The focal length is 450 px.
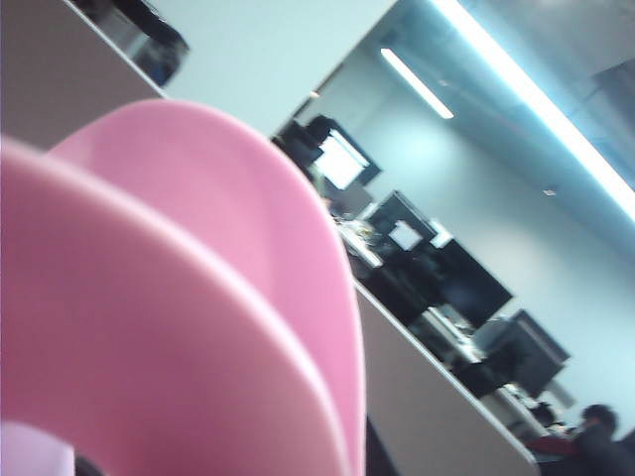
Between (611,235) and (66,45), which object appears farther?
(611,235)

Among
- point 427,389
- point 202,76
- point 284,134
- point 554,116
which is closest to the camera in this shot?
point 427,389

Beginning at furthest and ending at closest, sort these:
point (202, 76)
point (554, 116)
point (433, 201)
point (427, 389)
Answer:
point (433, 201), point (554, 116), point (202, 76), point (427, 389)

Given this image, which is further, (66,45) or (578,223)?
(578,223)

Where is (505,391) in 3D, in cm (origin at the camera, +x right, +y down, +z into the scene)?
(131.7, 111.8, 327.6)

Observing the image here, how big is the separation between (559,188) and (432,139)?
1391 mm

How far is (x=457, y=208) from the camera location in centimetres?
474.6

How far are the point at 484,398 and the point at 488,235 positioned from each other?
1819 millimetres

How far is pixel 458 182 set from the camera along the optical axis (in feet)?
15.808

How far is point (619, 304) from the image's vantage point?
158.61 inches

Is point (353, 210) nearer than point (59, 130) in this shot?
No

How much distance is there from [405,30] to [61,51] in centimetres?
529.6

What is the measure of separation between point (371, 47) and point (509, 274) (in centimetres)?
306.2

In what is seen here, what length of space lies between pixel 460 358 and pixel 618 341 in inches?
64.22

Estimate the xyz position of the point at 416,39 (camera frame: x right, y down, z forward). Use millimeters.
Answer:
(1052, -2235, 5128)

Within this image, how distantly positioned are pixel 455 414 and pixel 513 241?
169.79 inches

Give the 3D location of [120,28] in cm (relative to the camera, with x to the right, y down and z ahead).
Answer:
(-47.5, -48.8, 106.2)

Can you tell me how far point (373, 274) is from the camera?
3.498 meters

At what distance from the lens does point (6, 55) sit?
22.30 inches

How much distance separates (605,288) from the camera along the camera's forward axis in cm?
410.7

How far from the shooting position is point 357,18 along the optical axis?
73.78 inches

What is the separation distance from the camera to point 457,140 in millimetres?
4963

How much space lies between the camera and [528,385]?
323.9 centimetres
